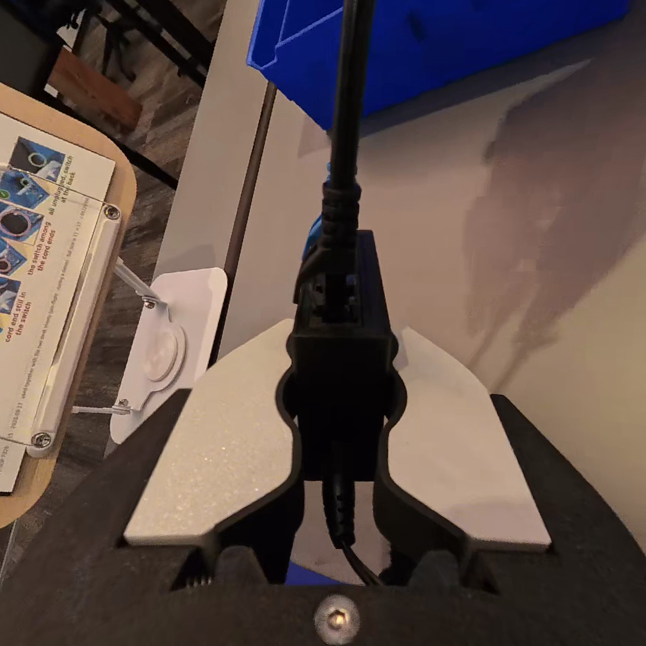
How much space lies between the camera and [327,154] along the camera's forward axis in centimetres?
42.1

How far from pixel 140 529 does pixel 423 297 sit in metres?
0.267

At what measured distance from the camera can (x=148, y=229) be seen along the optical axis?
7.483 feet

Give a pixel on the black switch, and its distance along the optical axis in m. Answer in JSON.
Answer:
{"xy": [341, 386], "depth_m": 0.097}

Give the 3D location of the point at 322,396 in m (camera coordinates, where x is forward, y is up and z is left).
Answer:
(0.098, -0.019, 0.000)

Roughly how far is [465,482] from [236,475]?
1.69 inches

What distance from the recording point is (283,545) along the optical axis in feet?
0.244

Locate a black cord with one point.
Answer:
(351, 87)

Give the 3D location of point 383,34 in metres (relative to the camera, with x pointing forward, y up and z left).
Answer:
(0.315, 0.222, -0.050)

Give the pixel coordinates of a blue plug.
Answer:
[315, 233]

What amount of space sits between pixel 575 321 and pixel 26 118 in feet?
1.445

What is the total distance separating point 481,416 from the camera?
0.278 feet

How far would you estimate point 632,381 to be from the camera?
0.205m

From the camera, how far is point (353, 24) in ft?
0.243

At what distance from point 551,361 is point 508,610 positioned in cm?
22.1

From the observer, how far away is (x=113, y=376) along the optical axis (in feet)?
6.730

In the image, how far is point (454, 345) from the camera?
10.74 inches

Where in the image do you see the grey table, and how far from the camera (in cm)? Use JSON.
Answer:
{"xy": [580, 286], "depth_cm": 23.6}
